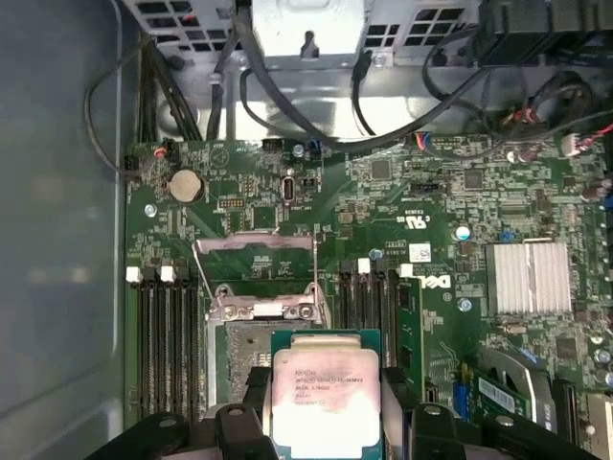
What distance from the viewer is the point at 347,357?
0.154 metres

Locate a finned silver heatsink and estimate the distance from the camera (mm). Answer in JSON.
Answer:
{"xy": [527, 278], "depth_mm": 223}

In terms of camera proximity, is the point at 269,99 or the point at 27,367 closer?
the point at 27,367

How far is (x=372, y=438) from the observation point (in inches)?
5.92

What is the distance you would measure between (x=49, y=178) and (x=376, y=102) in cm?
19.6

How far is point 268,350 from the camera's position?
0.752 ft

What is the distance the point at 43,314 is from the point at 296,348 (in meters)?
0.114

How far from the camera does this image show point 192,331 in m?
0.232

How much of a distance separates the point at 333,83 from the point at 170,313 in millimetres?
184

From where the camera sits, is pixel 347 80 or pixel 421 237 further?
pixel 347 80

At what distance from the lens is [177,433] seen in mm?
100

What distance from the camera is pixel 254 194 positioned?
0.786 ft

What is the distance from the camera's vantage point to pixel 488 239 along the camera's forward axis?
0.235m

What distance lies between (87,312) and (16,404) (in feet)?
0.186

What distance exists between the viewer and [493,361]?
19.3 centimetres

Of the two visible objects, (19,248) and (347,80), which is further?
(347,80)

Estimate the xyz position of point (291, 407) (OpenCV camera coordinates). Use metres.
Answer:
(-0.005, 0.069, 0.150)

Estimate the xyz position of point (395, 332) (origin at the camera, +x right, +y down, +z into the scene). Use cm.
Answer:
(5.4, 5.8, 22.7)
